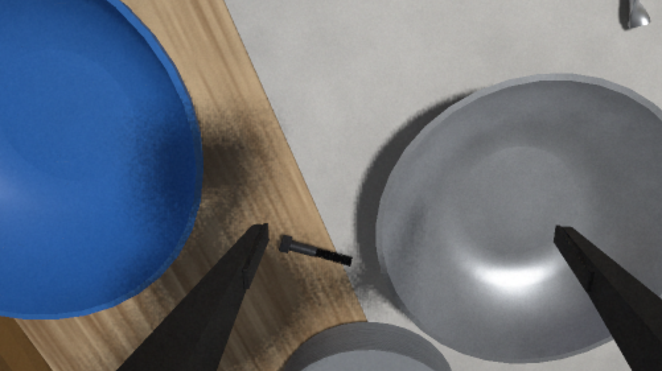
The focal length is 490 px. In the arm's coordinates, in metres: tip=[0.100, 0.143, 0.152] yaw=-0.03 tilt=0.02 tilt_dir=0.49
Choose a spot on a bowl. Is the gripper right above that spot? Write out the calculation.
Bowl: pixel (508, 206)
Where the gripper would land: (393, 123)
Error right in the image ~ 0.062 m
Error up in the image ~ -0.046 m
Image right, in the arm's axes = (cos(yaw), sin(yaw)) = (cos(-0.03), sin(-0.03)) = (1.000, -0.030)
Image up, in the arm's axes = (-sin(yaw), cos(yaw)) = (0.030, 1.000)
Move = error right * image right + error up * image up = 0.062 * (1.000, -0.030) + (-0.046) * (0.030, 1.000) = (0.061, -0.048) m
Goal = tip + move = (0.100, 0.143) + (0.061, -0.048) = (0.161, 0.095) m
Distance to move = sqrt(0.061**2 + (-0.048)**2) = 0.078 m
Lined up (within 0.02 m)? 0.078 >= 0.02, so no
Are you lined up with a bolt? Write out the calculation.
Bolt: pixel (312, 251)
Where the gripper would land: (393, 123)
Error right in the image ~ -0.044 m
Error up in the image ~ -0.071 m
Image right, in the arm's axes = (cos(yaw), sin(yaw)) = (cos(-0.03), sin(-0.03)) = (1.000, -0.030)
Image up, in the arm's axes = (-sin(yaw), cos(yaw)) = (0.030, 1.000)
Move = error right * image right + error up * image up = -0.044 * (1.000, -0.030) + (-0.071) * (0.030, 1.000) = (-0.046, -0.070) m
Goal = tip + move = (0.100, 0.143) + (-0.046, -0.070) = (0.054, 0.073) m
Distance to move = sqrt((-0.046)**2 + (-0.070)**2) = 0.084 m
Lined up (within 0.02 m)? 0.084 >= 0.02, so no
